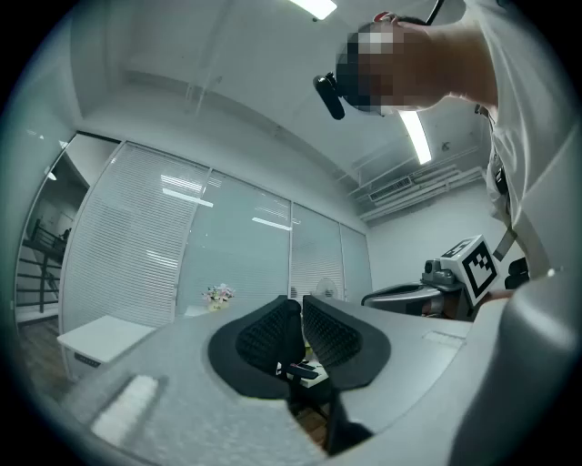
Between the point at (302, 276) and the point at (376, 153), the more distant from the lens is the point at (376, 153).
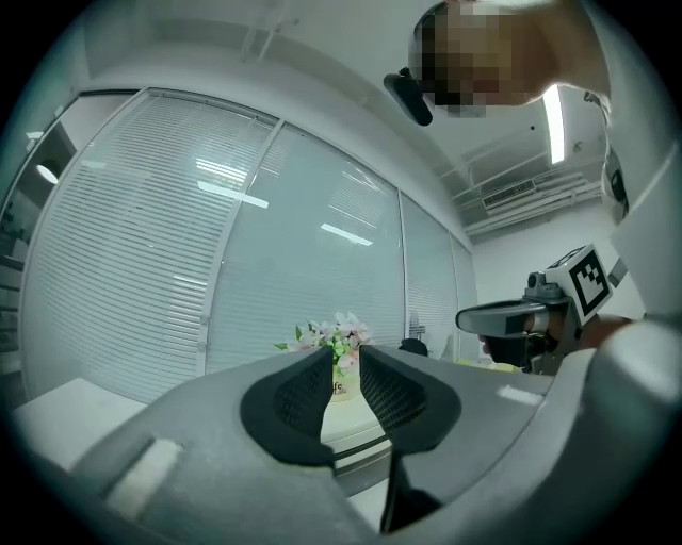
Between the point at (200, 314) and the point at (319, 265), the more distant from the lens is the point at (319, 265).
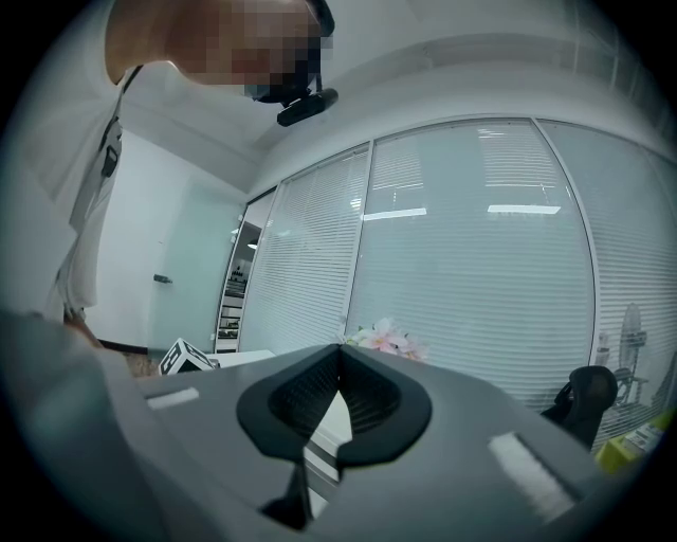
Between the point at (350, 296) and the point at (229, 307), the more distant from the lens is the point at (229, 307).
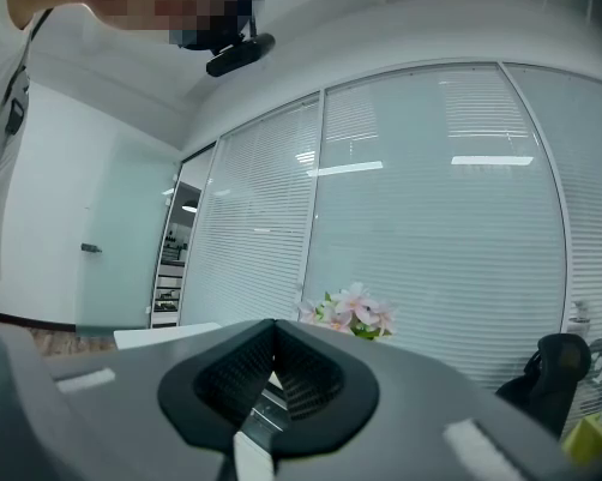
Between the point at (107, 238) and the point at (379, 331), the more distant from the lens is the point at (107, 238).
